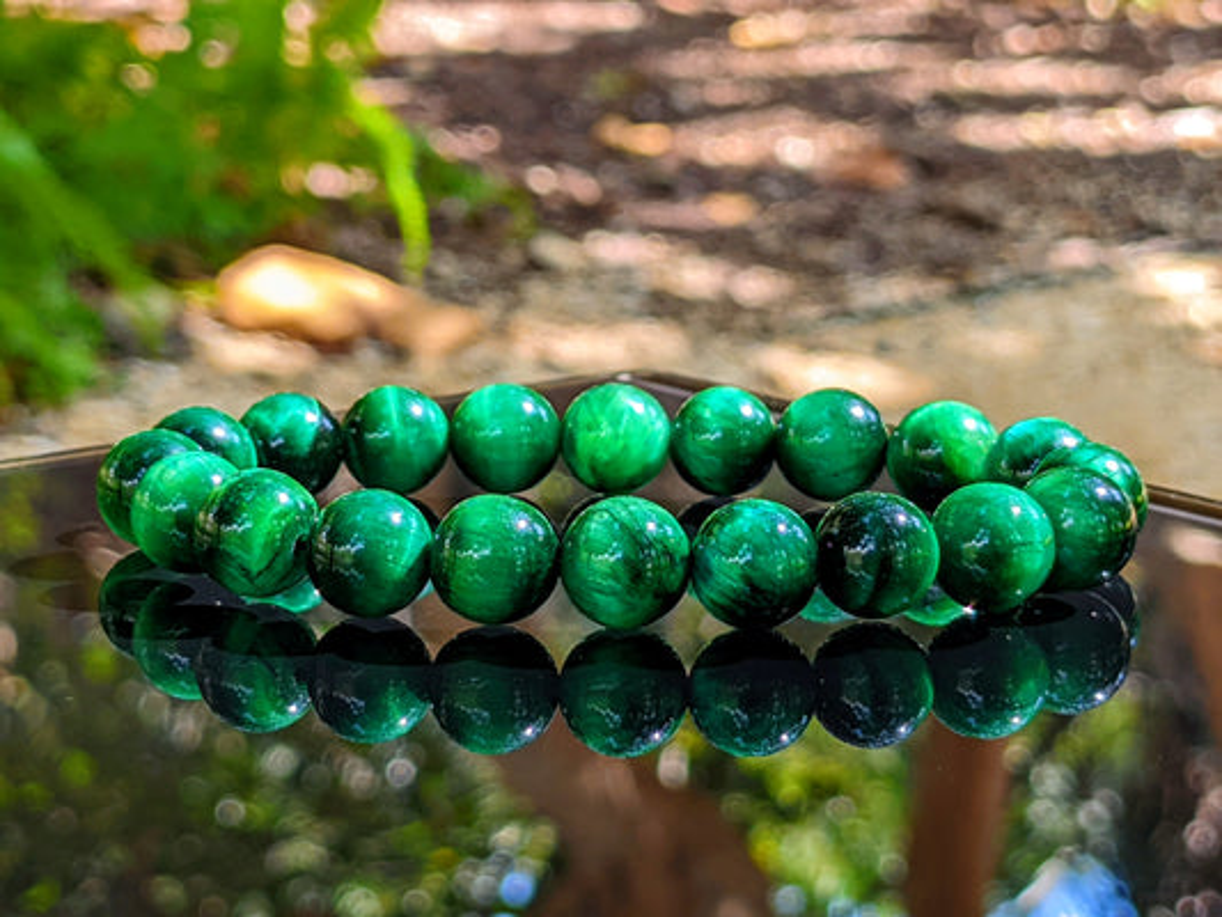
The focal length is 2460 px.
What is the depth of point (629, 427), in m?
0.198
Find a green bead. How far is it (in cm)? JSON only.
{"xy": [624, 562], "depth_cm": 17.2}
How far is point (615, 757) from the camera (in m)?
0.165
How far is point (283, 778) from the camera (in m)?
0.163
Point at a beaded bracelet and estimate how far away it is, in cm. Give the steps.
Pixel: (631, 539)
Edge pixels: (99, 494), (1136, 512)
Apparent size = √((1136 − 99)² + (512 − 494)²) = 1037 px
Physical size ≈ 7.6 cm
Depth = focal length × physical size / apparent size = 2460 × 7.6 / 1037 = 18.0 cm
